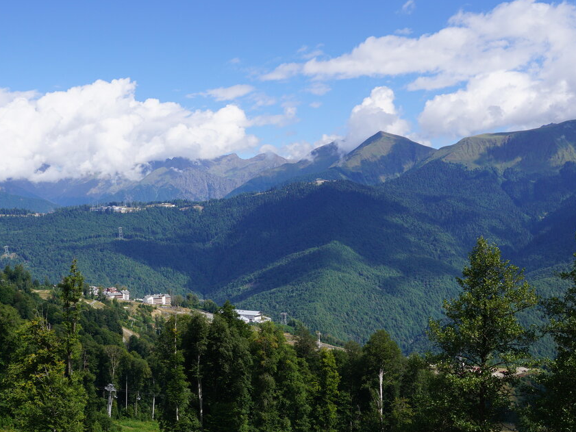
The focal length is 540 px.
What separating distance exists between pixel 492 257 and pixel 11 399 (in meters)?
41.2

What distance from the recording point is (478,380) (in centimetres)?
2231

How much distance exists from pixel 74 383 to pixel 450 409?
76.4 ft

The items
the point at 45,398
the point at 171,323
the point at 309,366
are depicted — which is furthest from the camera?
the point at 309,366

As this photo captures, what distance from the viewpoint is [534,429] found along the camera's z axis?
22237 mm

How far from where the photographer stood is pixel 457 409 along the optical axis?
75.6ft

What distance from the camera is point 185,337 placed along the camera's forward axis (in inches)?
2041

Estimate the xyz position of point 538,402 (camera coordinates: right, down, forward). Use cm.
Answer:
(1032, 774, 2335)

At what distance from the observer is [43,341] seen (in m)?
37.1

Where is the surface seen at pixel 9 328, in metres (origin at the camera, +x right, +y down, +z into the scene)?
(-33.05, 13.37, 62.25)

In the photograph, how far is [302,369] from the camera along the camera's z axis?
60527mm

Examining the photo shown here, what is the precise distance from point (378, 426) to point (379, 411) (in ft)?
5.29

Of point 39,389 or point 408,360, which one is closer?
point 39,389

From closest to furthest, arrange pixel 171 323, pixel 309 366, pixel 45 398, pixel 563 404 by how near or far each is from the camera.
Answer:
pixel 563 404
pixel 45 398
pixel 171 323
pixel 309 366

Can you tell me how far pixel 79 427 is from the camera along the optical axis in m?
31.6

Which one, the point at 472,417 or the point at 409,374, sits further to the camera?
the point at 409,374

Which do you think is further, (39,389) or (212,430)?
(212,430)

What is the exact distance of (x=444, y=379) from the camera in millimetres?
23366

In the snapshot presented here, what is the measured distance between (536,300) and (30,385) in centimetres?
3348

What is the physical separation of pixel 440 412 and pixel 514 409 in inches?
116

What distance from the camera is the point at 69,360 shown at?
117ft

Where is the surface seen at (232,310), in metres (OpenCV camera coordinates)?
(-5.99, 10.12, 57.77)

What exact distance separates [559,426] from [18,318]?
68.2 meters
